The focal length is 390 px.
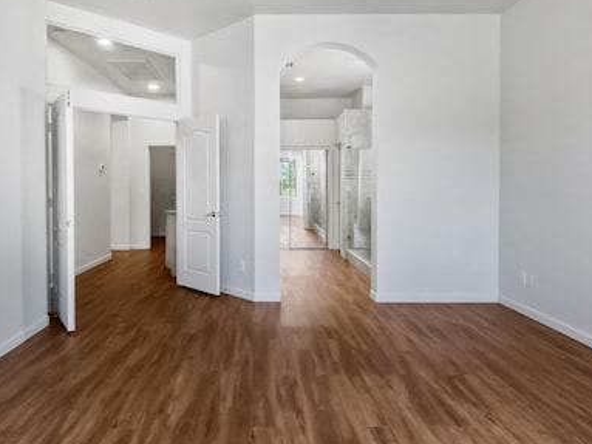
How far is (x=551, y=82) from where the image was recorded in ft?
12.1

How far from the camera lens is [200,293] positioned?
4656 millimetres

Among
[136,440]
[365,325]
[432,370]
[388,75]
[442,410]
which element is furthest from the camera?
[388,75]

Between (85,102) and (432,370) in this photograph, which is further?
(85,102)

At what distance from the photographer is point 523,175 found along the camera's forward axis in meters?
4.06

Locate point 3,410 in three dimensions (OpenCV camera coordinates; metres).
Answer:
(-1.64, 1.06, 2.07)

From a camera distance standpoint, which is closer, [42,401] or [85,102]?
[42,401]

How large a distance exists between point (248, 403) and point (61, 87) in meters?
3.33

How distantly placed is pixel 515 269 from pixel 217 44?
409cm

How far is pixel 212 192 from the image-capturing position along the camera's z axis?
4.46 m

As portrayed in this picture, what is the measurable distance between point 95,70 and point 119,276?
109 inches

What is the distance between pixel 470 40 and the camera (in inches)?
172

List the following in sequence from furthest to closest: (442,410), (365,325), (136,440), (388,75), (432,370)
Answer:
1. (388,75)
2. (365,325)
3. (432,370)
4. (442,410)
5. (136,440)

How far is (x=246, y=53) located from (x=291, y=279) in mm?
2992

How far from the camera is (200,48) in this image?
4.70 metres

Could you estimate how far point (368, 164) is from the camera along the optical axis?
22.2ft

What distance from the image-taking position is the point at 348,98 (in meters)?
8.13

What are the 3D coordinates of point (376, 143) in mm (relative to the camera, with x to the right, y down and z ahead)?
(856, -859, 4402)

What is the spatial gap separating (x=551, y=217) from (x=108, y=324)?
4129mm

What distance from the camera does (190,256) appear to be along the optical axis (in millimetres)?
4759

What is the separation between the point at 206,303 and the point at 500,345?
278 centimetres

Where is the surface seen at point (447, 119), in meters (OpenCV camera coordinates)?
(1.61, -1.09, 4.39)
